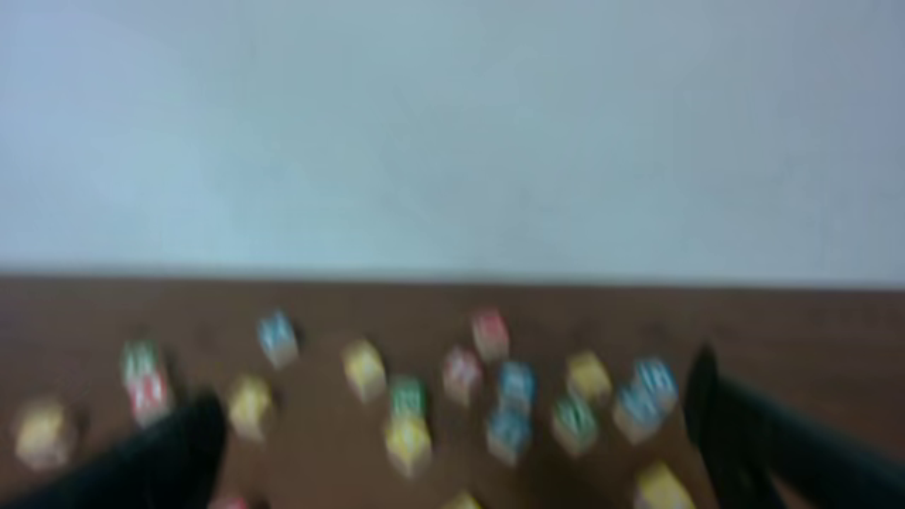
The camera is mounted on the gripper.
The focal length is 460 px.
Question: Forward distance along the gripper's axis, fingertips to the block at 365,375? I need it in centimeters. Format: JSON
Answer: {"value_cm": 29.4}

Question: Along the approach vector, what's the offset from the TCP to the cube at 488,325? I need it in centimeters. Format: JSON
Answer: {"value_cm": 35.5}

Question: In which direction and by how much should the end effector translate sideways to align with the block at 365,375? I need it in centimeters. Format: JSON Positive means right.
Answer: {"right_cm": -8.5}

Question: Left of the end effector or right of it, where's the cube at 488,325? Format: JSON
Answer: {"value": "right"}

